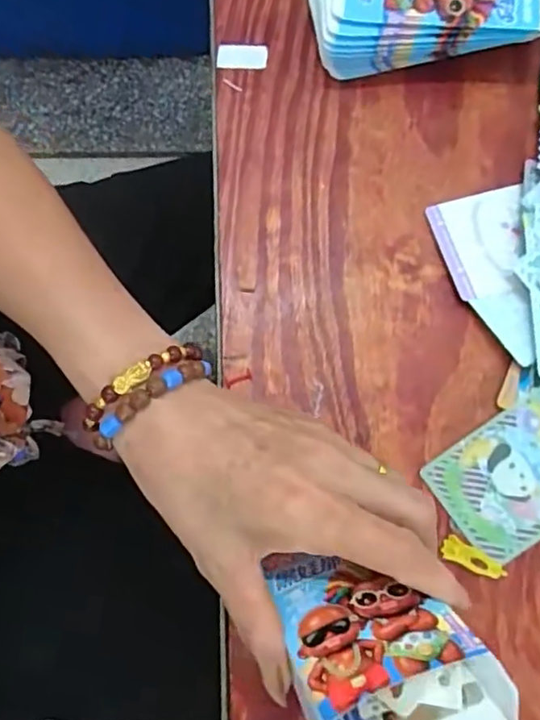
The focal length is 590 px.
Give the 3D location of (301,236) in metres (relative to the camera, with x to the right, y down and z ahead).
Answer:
(0.017, -0.075, 0.356)

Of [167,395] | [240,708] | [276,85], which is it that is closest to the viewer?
[167,395]

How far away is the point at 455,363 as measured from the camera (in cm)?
34.6

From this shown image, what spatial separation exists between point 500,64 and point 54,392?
0.368m

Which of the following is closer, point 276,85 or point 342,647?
point 342,647

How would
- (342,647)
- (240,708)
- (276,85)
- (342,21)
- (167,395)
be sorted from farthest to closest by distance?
(276,85) → (342,21) → (240,708) → (167,395) → (342,647)

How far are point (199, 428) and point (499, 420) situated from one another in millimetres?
179

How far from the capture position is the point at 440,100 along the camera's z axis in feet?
1.241

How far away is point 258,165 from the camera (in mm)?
368

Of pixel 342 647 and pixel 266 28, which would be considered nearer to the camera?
pixel 342 647

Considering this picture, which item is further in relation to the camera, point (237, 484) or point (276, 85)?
point (276, 85)

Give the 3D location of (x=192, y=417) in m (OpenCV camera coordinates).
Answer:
(-0.034, 0.024, 0.248)

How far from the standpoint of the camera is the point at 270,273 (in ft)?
1.157

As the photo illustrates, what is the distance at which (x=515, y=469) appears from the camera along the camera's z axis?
1.086 ft

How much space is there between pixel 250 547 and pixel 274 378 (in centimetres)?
12.4

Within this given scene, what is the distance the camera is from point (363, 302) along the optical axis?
0.352m

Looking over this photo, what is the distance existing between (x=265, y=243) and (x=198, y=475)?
168 millimetres

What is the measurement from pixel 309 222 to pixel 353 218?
1.10 inches

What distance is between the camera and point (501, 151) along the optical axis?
374mm

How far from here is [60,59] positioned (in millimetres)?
1069

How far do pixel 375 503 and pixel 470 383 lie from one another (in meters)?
0.131

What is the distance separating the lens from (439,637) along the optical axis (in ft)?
0.749

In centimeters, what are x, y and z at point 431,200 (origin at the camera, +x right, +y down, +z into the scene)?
(9.7, -9.8, 36.6)
